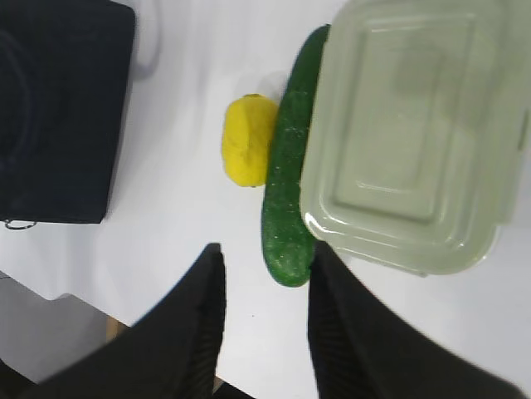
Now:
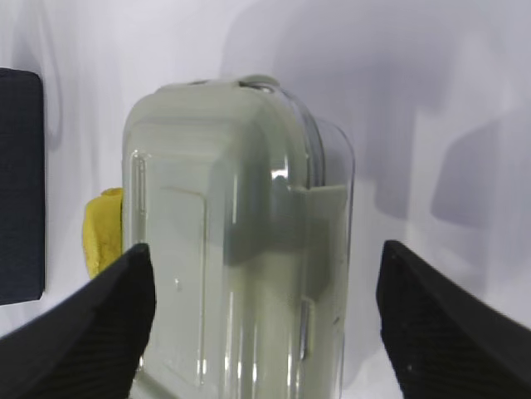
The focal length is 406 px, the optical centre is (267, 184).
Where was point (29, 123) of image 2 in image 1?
[122, 52]
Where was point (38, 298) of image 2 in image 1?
[99, 222]
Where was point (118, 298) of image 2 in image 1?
on the gripper
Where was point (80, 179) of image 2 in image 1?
[177, 104]
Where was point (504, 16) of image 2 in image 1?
out of view
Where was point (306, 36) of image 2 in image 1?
out of view
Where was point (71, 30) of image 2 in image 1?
out of view
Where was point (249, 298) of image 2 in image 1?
[481, 115]
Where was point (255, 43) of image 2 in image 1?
out of view
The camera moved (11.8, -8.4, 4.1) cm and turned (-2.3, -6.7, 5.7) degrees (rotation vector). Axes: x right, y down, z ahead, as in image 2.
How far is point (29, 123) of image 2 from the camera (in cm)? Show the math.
In image 1: (122, 52)
Lens distortion: small
Corrected for the turn = (122, 52) rotated by (2.3, 6.7, -5.7) degrees = (159, 51)
Shift in x = 159 - 29 = 130 px
Pixels from centre = 159 - 267 = -108 px
Depth = (focal length * move right - pixels from centre * move ahead) / shift = (406 * 11.8 - (-108) * 4.1) / 130 = (4790.8 - (-442.8)) / 130 = 5233.6 / 130 = 40.3 cm
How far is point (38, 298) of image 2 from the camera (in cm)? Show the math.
In image 1: (99, 222)
Lens distortion: small
Corrected for the turn = (99, 222) rotated by (2.3, 6.7, -5.7) degrees = (156, 218)
Shift in x = 156 - 38 = 118 px
Pixels from centre = 156 - 267 = -111 px
Depth = (focal length * move right - pixels from centre * move ahead) / shift = (406 * 11.8 - (-111) * 4.1) / 118 = (4790.8 - (-455.1)) / 118 = 5245.9 / 118 = 44.5 cm
